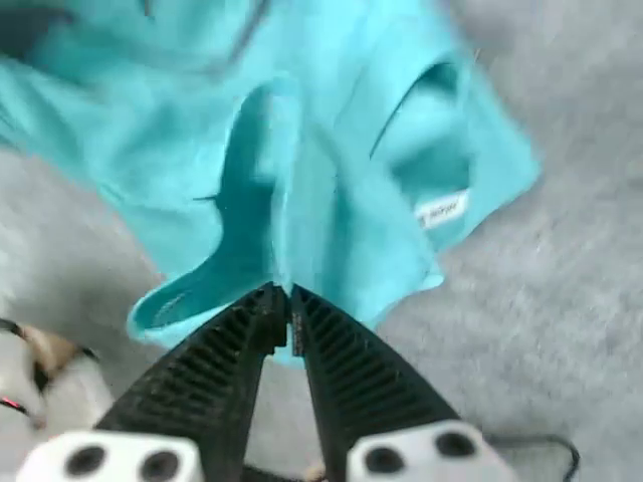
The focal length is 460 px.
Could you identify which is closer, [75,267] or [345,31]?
[345,31]

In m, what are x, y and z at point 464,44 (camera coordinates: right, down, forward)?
(0.062, -0.078, 0.190)

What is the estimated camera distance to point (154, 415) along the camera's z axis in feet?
0.280

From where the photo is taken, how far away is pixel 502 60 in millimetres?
190

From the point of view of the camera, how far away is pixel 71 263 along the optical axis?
25.2 cm

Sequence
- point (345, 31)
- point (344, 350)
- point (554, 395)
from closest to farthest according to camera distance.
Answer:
point (344, 350), point (345, 31), point (554, 395)

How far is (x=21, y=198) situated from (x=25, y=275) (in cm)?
4.6

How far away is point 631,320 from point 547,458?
0.301 ft

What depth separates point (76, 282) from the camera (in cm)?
25.5

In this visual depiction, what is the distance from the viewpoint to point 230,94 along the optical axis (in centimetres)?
20.3

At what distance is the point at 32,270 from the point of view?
0.257 m

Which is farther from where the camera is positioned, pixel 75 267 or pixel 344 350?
pixel 75 267

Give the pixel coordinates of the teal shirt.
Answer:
(332, 171)

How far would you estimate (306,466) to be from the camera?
27.4 centimetres

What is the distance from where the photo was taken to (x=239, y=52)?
199 mm

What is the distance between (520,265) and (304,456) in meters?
0.166

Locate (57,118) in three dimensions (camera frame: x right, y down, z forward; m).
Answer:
(-0.116, -0.052, 0.206)
